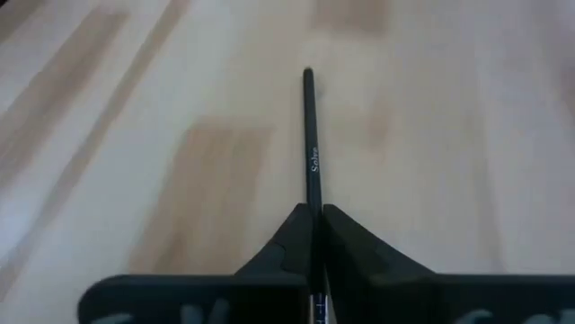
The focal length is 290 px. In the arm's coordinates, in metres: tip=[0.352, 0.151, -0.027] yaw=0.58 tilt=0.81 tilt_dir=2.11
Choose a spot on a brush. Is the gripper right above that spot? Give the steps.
Brush: at (311, 154)
Where the gripper would land: (316, 212)
Gap right in the picture ≈ -0.003 m
Gap up in the picture ≈ 0.020 m
Picture right, in the arm's axes = (cos(yaw), sin(yaw)) = (cos(0.58), sin(0.58)) = (0.836, 0.548)
Picture up, in the arm's axes = (-sin(yaw), cos(yaw)) = (-0.548, 0.836)
Move = gap right · picture right + gap up · picture up = -0.003 · (0.836, 0.548) + 0.020 · (-0.548, 0.836) = (-0.013, 0.015) m
New position = tip + move = (0.352, 0.151) + (-0.013, 0.015) = (0.339, 0.166) m
Distance to move = √((-0.013)² + 0.015²) = 0.01985 m
Lined up (within 0.02 m)? 0.01985 < 0.02, so yes
